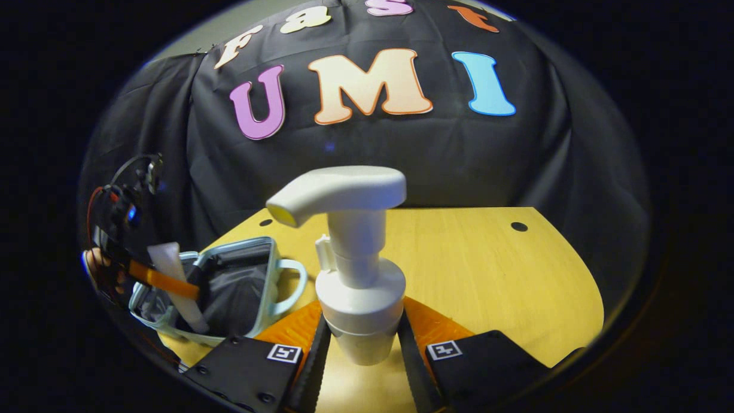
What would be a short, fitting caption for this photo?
Gripper view at a wooden table
What's the distance between point (512, 208) and the pump bottle at (354, 275) in centimeters? No need to be exact.
72 centimetres
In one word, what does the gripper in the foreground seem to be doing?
Grasping
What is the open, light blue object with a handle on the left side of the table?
A bin or basket
